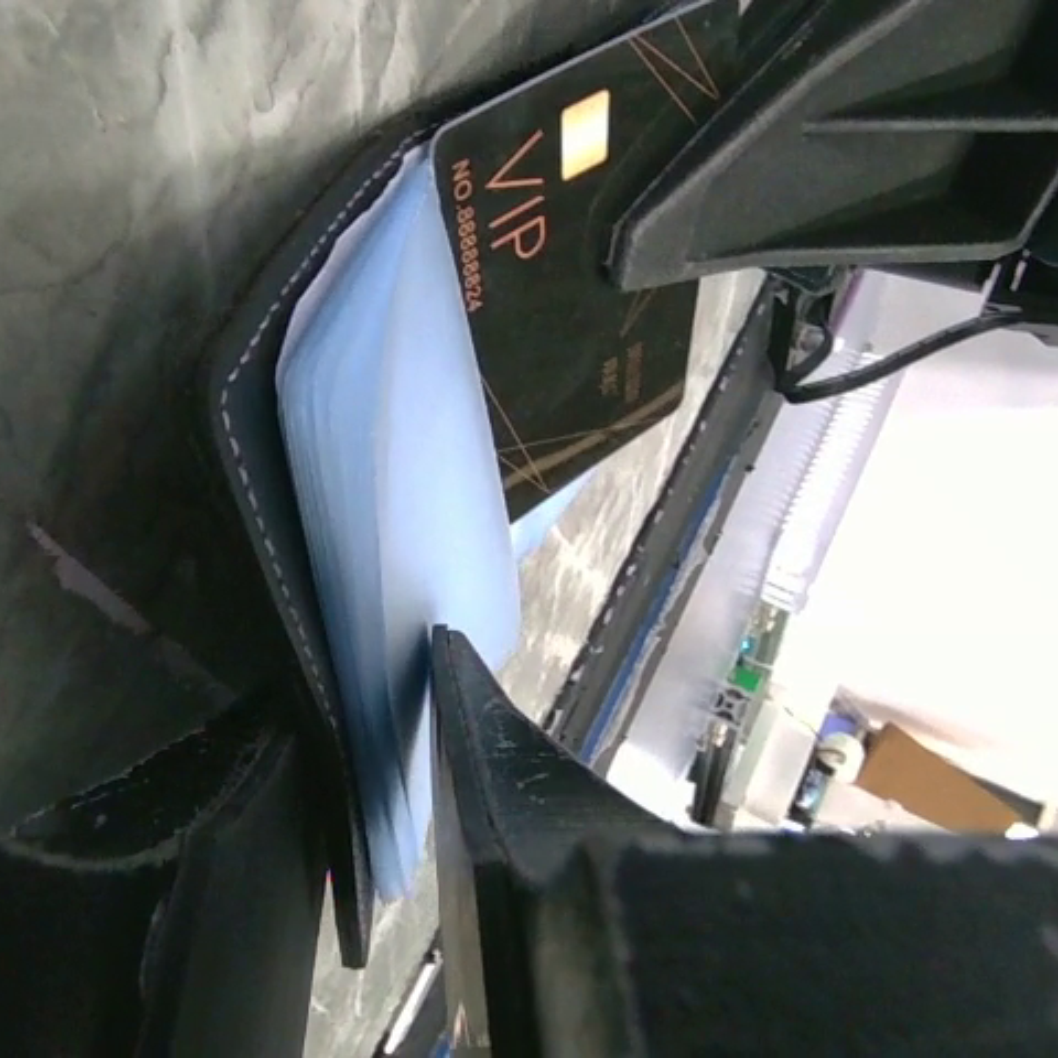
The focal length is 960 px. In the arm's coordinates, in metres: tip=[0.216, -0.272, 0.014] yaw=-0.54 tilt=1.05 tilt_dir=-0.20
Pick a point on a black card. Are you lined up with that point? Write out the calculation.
Black card: pixel (583, 265)
Going straight down, the gripper lands at: (335, 626)
Gap right in the image ≈ 0.048 m
Gap up in the image ≈ 0.049 m
Image right, in the arm's axes = (cos(yaw), sin(yaw)) = (cos(-0.54), sin(-0.54)) = (0.858, -0.514)
Image up, in the arm's axes = (-sin(yaw), cos(yaw)) = (0.514, 0.858)
Move = gap right * image right + gap up * image up = 0.048 * (0.858, -0.514) + 0.049 * (0.514, 0.858) = (0.066, 0.017) m
Goal = tip + move = (0.216, -0.272) + (0.066, 0.017) = (0.282, -0.255) m
Length of the move = sqrt(0.066^2 + 0.017^2) = 0.068 m
Lined up (within 0.02 m)? 0.068 >= 0.02, so no
